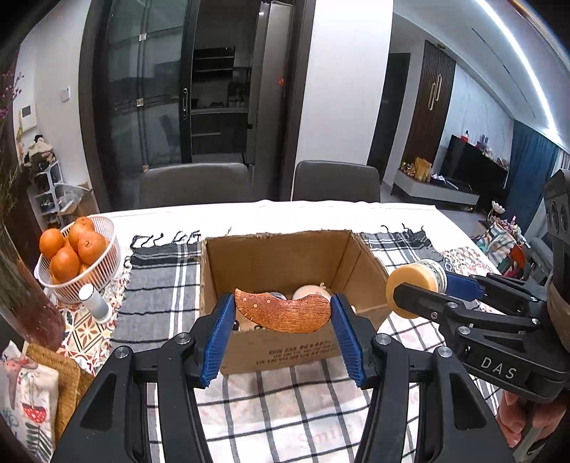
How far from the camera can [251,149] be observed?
1.610 metres

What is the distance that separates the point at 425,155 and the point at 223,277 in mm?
3214

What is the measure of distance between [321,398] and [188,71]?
5.338 feet

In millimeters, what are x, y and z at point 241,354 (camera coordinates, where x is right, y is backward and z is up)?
(-48, -230, -132)

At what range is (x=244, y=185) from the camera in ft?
2.192

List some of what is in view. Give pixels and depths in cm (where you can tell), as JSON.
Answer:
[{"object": "small white bottle", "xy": [94, 303]}, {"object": "open cardboard box", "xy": [285, 256], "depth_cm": 34.6}, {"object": "checked tablecloth", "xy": [285, 410], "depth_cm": 24.7}]

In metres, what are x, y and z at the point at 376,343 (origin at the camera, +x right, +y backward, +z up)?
(0.036, -0.071, -0.038)

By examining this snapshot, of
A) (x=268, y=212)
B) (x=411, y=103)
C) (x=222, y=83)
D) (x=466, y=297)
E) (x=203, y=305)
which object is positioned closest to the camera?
(x=466, y=297)

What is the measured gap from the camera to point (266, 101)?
135.4 centimetres

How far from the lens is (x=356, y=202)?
759 mm

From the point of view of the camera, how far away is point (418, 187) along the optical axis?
2.290 meters

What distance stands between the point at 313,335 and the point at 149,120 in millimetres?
1605

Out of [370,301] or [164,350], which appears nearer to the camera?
[164,350]

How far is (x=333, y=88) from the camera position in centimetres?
116.1

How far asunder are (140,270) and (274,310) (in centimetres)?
43.2

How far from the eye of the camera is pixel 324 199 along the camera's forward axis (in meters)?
0.775

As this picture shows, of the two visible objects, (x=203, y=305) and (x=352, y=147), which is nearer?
(x=203, y=305)

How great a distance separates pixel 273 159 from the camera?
166.5cm
